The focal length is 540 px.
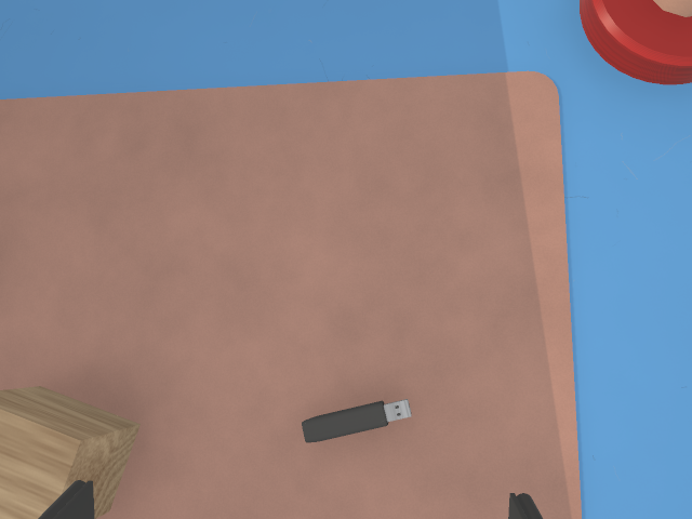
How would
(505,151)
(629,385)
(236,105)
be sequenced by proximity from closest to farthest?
(629,385) < (505,151) < (236,105)

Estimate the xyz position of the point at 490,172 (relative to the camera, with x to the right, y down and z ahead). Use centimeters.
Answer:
(7.5, -4.5, 28.1)

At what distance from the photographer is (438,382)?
26.8 cm

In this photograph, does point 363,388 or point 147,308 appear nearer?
point 363,388

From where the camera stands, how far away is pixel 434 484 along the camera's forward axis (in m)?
0.260

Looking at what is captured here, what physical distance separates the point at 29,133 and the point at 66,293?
0.331 ft

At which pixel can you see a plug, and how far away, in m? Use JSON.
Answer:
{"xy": [354, 420], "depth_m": 0.257}

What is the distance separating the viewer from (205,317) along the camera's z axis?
0.289m

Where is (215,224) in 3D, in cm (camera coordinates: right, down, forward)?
(-7.1, -1.9, 29.6)

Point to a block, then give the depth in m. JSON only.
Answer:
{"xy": [57, 451], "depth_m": 0.234}

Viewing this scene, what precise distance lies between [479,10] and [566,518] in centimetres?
26.3

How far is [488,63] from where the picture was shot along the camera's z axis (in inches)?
11.50

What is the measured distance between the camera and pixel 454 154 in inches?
11.21

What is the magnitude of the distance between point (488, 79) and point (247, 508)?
0.255 meters

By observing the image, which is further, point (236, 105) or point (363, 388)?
point (236, 105)

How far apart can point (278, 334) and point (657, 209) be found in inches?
7.92

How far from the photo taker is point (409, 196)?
0.933ft

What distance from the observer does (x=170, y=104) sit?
0.311 meters

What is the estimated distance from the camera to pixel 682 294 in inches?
10.27
